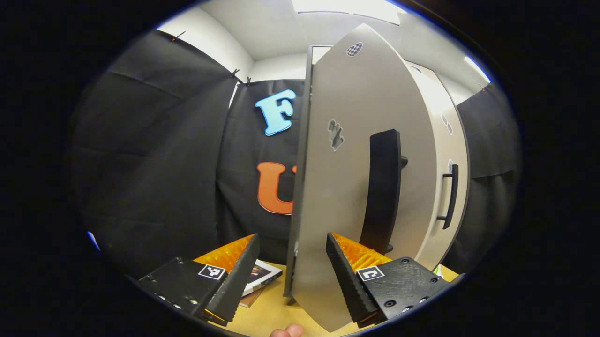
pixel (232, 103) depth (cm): 84.0
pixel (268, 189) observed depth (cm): 79.2
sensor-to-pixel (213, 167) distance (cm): 72.2
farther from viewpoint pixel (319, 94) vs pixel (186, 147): pixel (186, 147)
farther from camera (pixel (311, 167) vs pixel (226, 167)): pixel (226, 167)
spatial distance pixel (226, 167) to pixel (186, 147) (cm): 27.5
